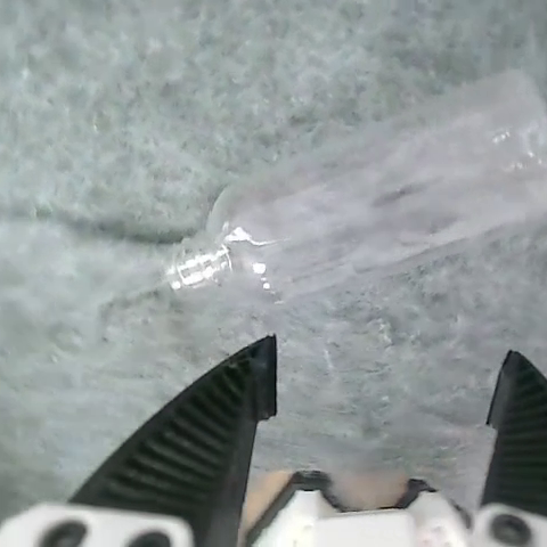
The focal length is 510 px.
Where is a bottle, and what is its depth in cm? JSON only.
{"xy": [465, 168], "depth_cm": 16.4}
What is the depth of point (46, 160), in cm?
16.6
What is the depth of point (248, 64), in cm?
15.2
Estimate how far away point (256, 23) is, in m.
0.15
